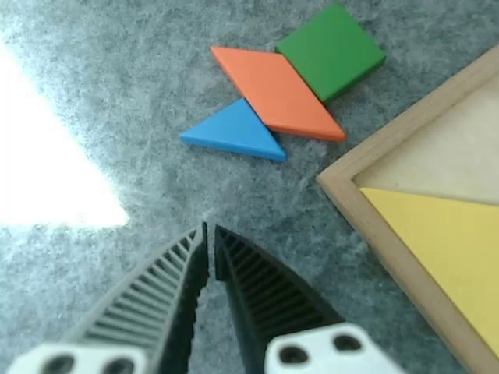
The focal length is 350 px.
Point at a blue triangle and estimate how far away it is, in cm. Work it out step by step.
Pixel: (235, 132)
Opposite edges: (232, 152), (242, 98)
Span in the image = √((242 − 232)² + (152 − 98)²) = 55 px
Real span ≈ 2.2 cm
Depth = focal length × real span ÷ span in the image = 350 × 2.2 ÷ 55 = 14.0 cm
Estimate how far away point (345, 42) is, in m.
0.144
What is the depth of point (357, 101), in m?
0.149
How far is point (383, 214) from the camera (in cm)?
13.4
